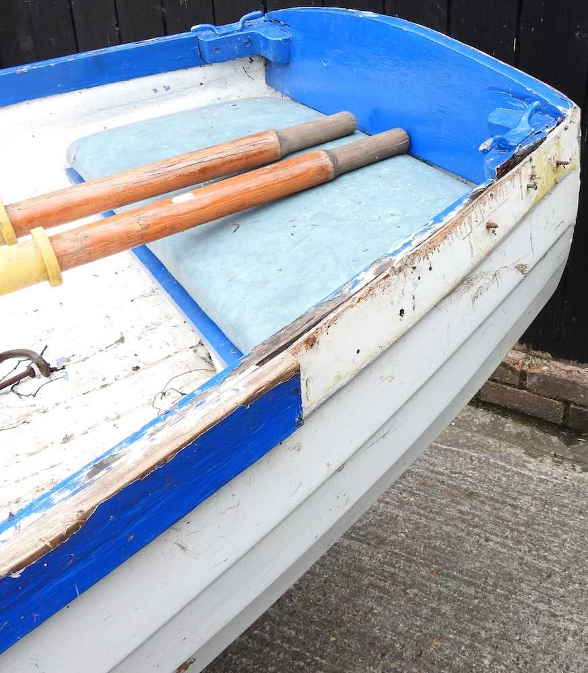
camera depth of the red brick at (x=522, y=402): 8.1 ft.
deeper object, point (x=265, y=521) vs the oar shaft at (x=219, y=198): The oar shaft at (x=219, y=198).
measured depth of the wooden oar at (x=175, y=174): 5.7 ft.
